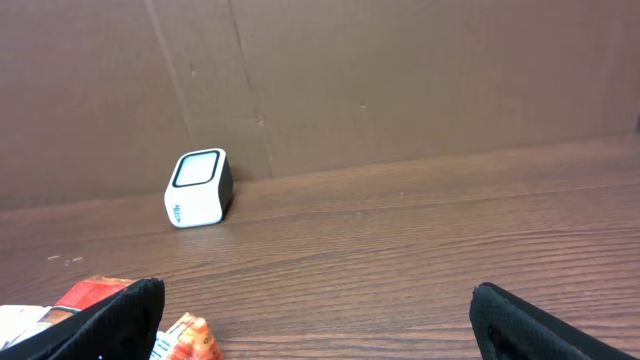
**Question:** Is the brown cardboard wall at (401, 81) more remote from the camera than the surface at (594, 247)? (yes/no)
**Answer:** Yes

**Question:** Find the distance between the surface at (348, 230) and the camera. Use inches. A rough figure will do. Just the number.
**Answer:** 18

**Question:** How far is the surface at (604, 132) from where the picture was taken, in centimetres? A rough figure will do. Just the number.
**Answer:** 58

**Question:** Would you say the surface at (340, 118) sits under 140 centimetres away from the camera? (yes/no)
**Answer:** Yes

